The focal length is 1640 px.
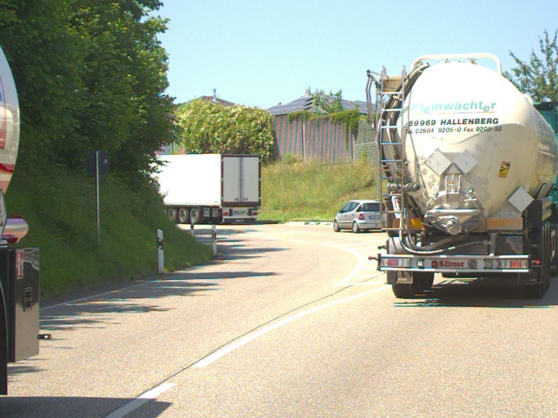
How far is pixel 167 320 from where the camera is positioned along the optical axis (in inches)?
860

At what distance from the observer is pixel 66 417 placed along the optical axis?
11764 millimetres

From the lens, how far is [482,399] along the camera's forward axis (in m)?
12.7

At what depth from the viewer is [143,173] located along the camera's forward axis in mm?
51081

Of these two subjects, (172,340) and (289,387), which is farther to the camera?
(172,340)

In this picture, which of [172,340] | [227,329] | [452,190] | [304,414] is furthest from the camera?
[452,190]

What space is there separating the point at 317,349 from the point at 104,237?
20042mm

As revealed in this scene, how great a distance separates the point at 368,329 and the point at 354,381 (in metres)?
6.27

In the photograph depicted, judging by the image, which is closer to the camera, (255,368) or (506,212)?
(255,368)

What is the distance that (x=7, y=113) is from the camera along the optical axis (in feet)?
37.5

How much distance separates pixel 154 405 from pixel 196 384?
1578 millimetres

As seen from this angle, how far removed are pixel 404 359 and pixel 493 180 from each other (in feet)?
28.1

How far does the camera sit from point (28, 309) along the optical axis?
11903 mm

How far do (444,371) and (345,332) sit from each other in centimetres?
491

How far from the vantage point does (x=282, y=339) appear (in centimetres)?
1880

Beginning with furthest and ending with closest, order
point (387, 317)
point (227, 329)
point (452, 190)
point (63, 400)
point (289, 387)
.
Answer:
point (452, 190)
point (387, 317)
point (227, 329)
point (289, 387)
point (63, 400)

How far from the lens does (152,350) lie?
56.7 feet

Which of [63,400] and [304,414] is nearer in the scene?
[304,414]

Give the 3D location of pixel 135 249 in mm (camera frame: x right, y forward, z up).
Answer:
(-3473, 39929, -976)

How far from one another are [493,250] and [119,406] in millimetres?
13291

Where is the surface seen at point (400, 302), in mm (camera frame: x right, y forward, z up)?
(1948, 26447, -1507)

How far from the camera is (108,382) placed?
1411 centimetres

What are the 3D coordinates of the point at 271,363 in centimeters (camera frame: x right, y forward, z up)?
(-7, 1605, -150)
